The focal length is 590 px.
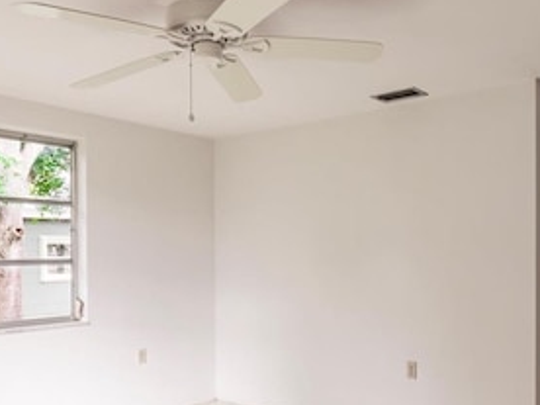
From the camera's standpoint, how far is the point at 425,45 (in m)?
2.77

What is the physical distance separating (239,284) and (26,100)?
2.00 m

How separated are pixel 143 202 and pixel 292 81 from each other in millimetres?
1643

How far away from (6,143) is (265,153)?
1.77 m

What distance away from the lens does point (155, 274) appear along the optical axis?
4.45 meters

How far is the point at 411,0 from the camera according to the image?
2.30 m

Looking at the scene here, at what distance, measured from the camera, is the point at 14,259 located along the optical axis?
12.7 ft

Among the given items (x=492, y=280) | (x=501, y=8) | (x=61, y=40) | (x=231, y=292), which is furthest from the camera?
(x=231, y=292)

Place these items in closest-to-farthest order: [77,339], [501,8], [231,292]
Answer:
[501,8], [77,339], [231,292]

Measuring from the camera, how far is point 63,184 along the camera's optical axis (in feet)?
13.5

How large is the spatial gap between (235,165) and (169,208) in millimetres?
650

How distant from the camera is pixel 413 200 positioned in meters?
3.72

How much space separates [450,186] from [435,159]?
20 cm

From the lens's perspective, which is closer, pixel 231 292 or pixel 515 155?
pixel 515 155

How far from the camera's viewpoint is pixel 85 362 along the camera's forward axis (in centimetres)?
397

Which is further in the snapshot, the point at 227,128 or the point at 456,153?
the point at 227,128

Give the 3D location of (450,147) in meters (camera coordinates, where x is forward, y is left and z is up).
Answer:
(3.56, -1.11, 0.33)

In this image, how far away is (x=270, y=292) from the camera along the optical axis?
14.8 ft

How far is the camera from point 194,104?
3881 millimetres

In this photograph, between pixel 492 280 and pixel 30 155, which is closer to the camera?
pixel 492 280

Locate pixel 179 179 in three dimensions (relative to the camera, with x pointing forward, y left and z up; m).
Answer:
(4.68, 0.69, 0.16)

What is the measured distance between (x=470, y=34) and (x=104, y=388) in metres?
3.22

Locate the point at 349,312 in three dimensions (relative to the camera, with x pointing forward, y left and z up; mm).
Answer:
(4019, -563, -773)
